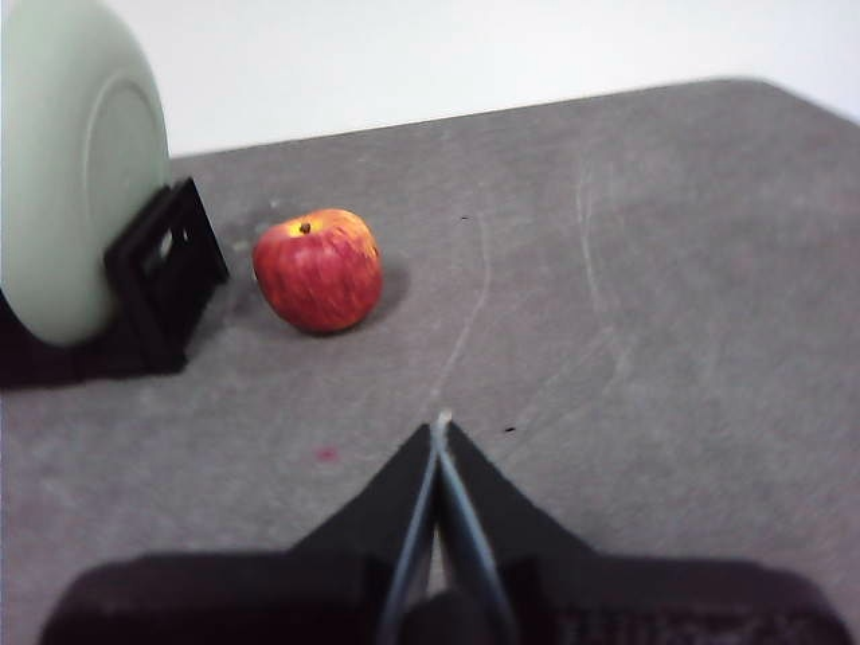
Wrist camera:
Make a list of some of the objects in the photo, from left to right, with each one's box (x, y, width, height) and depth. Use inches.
1. pale green plate: [0, 0, 169, 345], 11.9 in
2. red apple: [253, 208, 129, 125], 13.4 in

